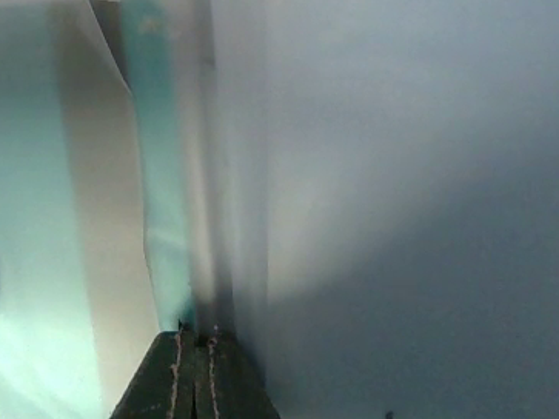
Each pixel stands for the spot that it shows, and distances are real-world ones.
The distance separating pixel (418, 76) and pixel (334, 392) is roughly 4.2 centimetres.
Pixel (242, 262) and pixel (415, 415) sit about 2.8 centimetres from each other.
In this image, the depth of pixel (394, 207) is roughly 6.9 centimetres.
